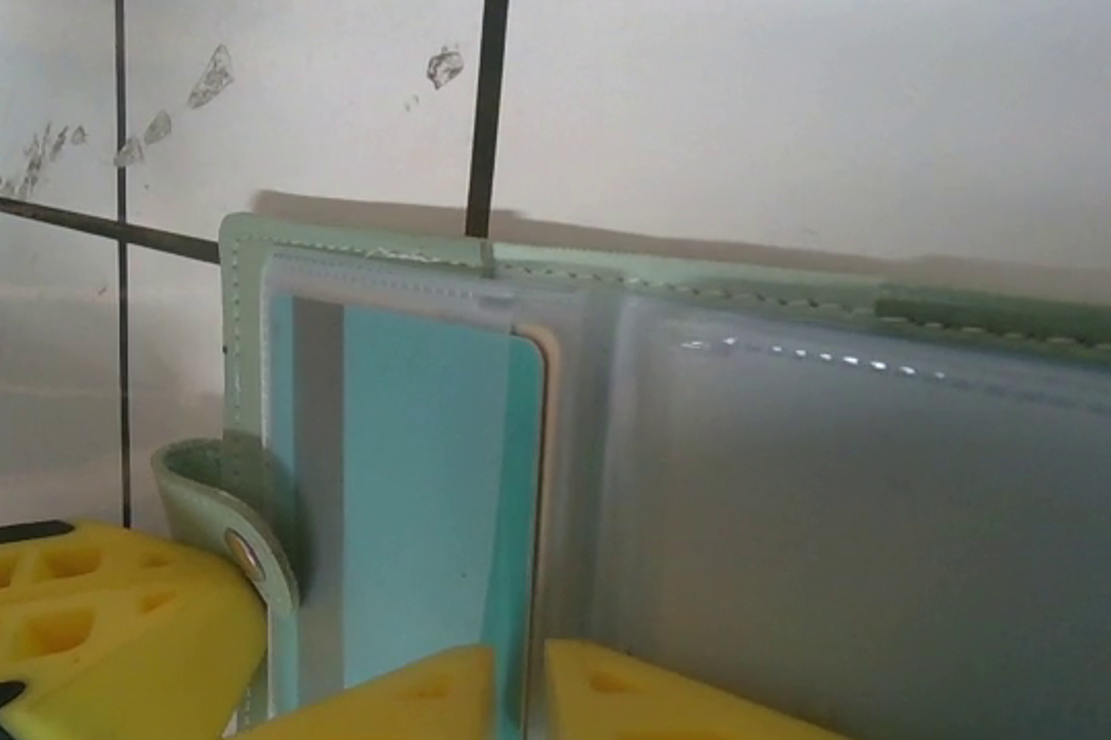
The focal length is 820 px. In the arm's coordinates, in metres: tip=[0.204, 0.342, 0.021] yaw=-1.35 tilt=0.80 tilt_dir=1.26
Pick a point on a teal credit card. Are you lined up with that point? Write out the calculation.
Teal credit card: at (407, 417)
Where the gripper would land if lowered straight down: (538, 675)
Error right in the image ≈ -0.022 m
Error up in the image ≈ 0.029 m
Image right, in the arm's axes = (cos(yaw), sin(yaw)) = (cos(-1.35), sin(-1.35)) = (0.219, -0.976)
Image up, in the arm's axes = (-sin(yaw), cos(yaw)) = (0.976, 0.219)
Move = error right × image right + error up × image up = -0.022 × (0.219, -0.976) + 0.029 × (0.976, 0.219) = (0.023, 0.028) m
Target = tip + move = (0.204, 0.342) + (0.023, 0.028) = (0.227, 0.370) m
Distance to move = √(0.023² + 0.028²) = 0.036 m
Lined up (within 0.02 m)? 0.036 ≥ 0.02, so no
